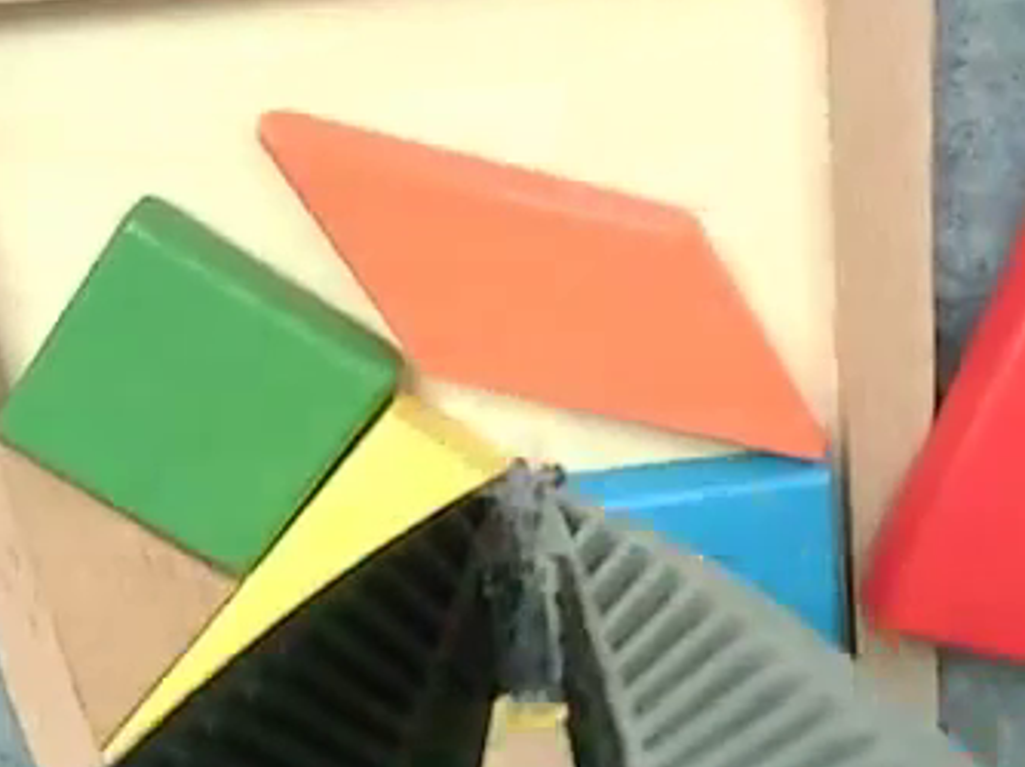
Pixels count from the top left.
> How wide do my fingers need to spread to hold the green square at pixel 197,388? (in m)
Approximately 0.034 m
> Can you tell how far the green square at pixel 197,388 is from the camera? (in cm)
Approximately 16.1 cm
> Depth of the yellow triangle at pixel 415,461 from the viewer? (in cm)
Approximately 16.4 cm
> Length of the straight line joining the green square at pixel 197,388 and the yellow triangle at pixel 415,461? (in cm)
Approximately 2.6 cm
